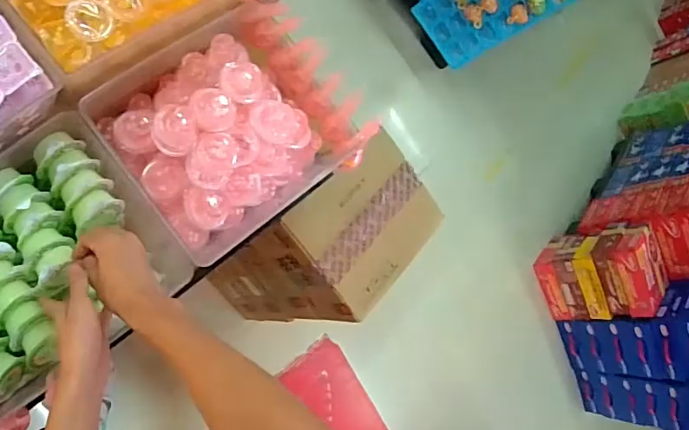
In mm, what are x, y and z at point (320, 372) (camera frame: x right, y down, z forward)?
(-59, 461, 1555)

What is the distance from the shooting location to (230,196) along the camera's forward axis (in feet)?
2.211

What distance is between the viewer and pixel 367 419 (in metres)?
1.566

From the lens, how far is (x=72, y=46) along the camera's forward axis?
50.5 centimetres

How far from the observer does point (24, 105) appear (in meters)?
0.480

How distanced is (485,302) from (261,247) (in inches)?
56.38

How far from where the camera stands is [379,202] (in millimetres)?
1019

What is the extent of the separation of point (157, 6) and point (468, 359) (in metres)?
1.967

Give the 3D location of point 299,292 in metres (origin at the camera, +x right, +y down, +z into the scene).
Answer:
(-0.085, 0.147, 1.016)

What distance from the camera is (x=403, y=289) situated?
2.160 metres

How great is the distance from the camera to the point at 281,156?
0.726m

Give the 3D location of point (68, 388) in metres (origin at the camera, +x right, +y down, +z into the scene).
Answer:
(-0.248, 0.161, 0.424)

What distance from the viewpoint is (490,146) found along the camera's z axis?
2110mm

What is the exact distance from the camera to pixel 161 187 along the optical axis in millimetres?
624
